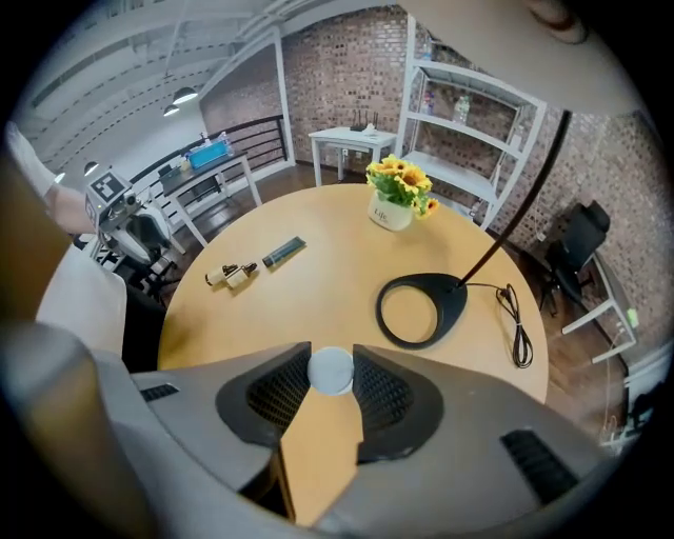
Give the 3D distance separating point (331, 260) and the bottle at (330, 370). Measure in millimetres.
The distance is about 281mm.
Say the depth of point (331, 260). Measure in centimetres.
37cm or so.
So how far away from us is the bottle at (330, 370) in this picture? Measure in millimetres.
Its depth is about 96mm.
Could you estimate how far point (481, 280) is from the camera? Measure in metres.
Approximately 0.31m.
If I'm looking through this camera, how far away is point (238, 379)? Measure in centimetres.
Estimated at 5cm.
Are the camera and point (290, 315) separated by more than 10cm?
yes
